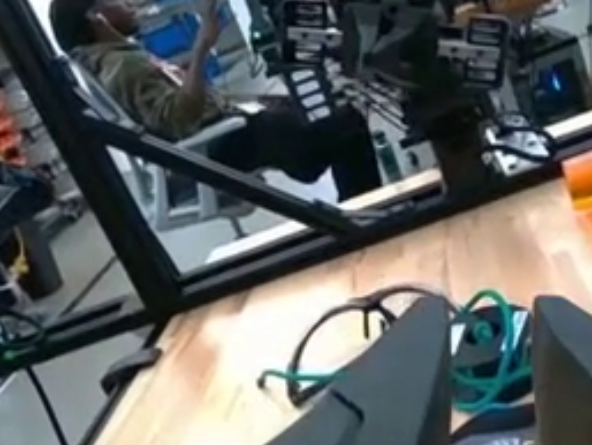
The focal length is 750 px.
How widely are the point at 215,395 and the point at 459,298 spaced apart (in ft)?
0.713

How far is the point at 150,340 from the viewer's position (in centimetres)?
83.1

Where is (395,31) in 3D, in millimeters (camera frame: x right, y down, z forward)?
(78, -149, 572)

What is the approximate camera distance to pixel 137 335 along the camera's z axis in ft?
2.826

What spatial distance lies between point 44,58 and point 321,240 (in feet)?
1.082

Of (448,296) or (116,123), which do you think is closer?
(448,296)

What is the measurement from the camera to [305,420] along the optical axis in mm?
67

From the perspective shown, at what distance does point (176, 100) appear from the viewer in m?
2.625

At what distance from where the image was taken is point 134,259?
2.767ft

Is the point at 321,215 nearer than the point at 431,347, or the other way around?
the point at 431,347

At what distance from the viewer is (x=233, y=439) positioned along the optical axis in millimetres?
559

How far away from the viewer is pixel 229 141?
258.5 cm

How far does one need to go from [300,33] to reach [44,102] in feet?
0.983

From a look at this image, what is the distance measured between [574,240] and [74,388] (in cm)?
58.9

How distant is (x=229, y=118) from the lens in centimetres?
262.7

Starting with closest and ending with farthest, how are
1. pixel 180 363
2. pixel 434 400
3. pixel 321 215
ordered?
pixel 434 400
pixel 180 363
pixel 321 215

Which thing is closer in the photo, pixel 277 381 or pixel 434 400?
pixel 434 400

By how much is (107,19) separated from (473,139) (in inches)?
91.03

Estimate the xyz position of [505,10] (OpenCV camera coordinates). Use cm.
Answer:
(62.2, -63.0, 212.4)

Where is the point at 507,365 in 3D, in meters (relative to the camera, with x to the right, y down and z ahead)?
(0.127, 0.086, 0.434)

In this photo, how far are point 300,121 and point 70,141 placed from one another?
1.700 m

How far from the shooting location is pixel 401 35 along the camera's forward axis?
568mm

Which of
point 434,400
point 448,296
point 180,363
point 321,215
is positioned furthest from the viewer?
point 321,215
